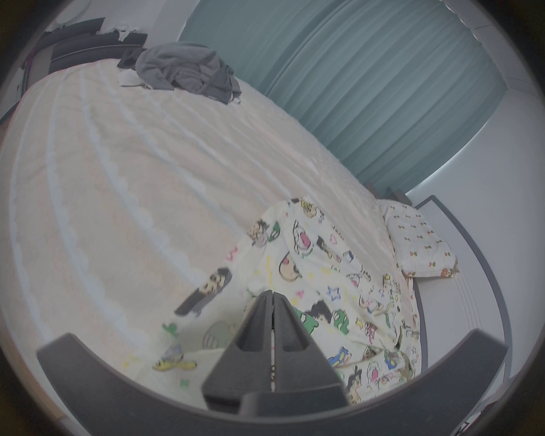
How far away from the viewer does pixel (306, 244) sit? No need to be exact. Use a full sentence.
Relative to the camera, pixel (306, 244) sits at a depth of 235 mm.
Quick one: pixel (158, 184) nearer the lens than pixel (309, 253)?
yep
Give me the depth of pixel (211, 162). No need to be exact. Use a full sentence.
Along the camera's viewing axis, pixel (211, 162) is 222 mm out.
need distance pixel (306, 244) to pixel (211, 162)
No need to be exact. Use a full sentence.
The vector from pixel (306, 244) to pixel (211, 162) has a length of 204 mm.
Taking pixel (186, 232) as the reference, how far behind it is pixel (310, 121) in depth? No need to be exact. Use a full sentence.
Compared with pixel (186, 232), pixel (310, 121) is farther from the lens by 1037 mm.
